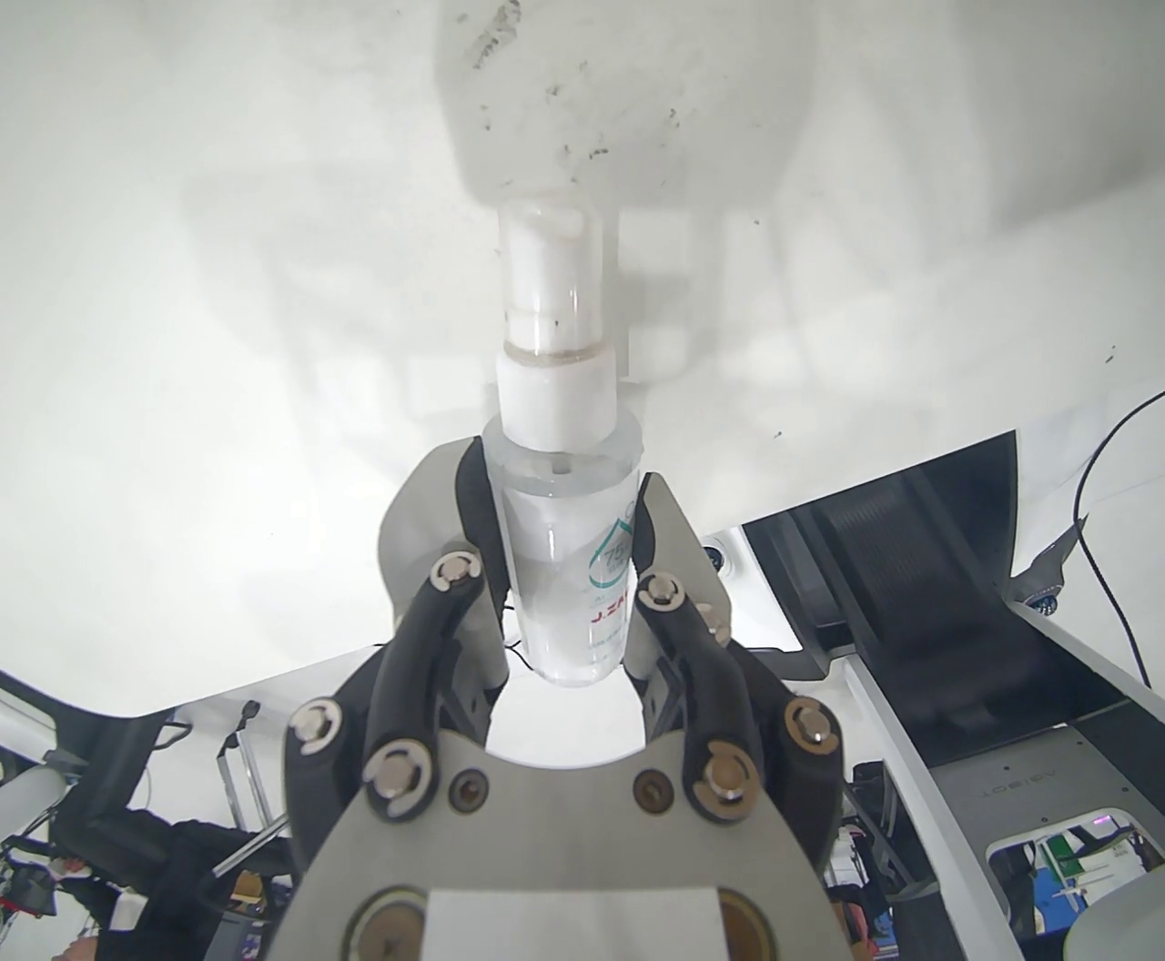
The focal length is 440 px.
The real width of the bottle is roughly 3.8 cm.
The white cap near 556,365 measures 1.9 cm across.
The length of the white cap near 556,365 is about 4.9 cm.
